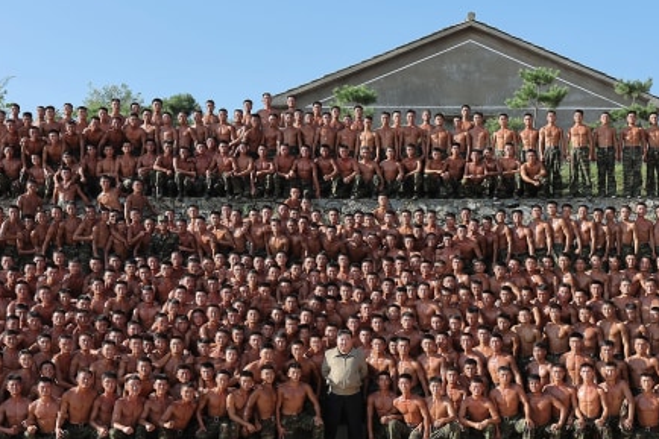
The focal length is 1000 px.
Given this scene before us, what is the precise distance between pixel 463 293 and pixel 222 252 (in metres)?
4.41

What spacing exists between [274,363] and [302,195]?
6.45 m

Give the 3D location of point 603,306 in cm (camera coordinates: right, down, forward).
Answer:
(395, 125, 1427)

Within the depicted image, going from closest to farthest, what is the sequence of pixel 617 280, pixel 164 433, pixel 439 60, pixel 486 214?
pixel 164 433
pixel 617 280
pixel 486 214
pixel 439 60

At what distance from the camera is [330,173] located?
19.1m

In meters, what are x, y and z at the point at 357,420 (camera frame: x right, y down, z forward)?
(0.36, 2.54, 12.56)

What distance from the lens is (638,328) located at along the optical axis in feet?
44.8

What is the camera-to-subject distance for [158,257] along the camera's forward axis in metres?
16.9

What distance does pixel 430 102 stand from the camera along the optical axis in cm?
3162

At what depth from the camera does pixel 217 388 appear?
12171mm

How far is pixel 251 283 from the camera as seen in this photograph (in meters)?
14.7

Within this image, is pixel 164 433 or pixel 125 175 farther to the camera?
pixel 125 175

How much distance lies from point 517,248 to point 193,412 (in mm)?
6903

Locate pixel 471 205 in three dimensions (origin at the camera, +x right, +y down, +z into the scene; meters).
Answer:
(2.69, -0.26, 18.87)

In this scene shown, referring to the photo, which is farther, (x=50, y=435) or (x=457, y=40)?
(x=457, y=40)

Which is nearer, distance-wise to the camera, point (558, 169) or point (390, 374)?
point (390, 374)

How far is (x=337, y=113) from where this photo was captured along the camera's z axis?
20.0 metres

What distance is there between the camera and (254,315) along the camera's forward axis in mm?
13596

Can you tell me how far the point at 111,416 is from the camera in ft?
38.9

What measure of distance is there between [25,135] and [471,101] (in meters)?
16.4

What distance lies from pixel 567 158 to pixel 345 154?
15.0 ft

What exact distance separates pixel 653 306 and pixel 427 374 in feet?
12.0

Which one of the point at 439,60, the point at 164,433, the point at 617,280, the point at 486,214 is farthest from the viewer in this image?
the point at 439,60
